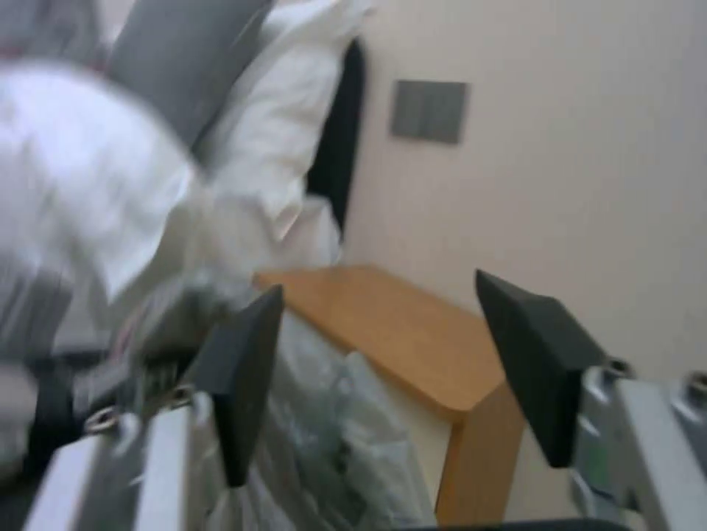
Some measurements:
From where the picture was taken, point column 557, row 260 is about 24 inches away.
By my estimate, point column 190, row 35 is 26 inches from the camera.
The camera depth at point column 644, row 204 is 21 inches.
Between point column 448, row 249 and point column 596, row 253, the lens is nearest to point column 596, row 253.
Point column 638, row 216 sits 21 inches from the camera.
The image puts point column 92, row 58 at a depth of 24 inches.
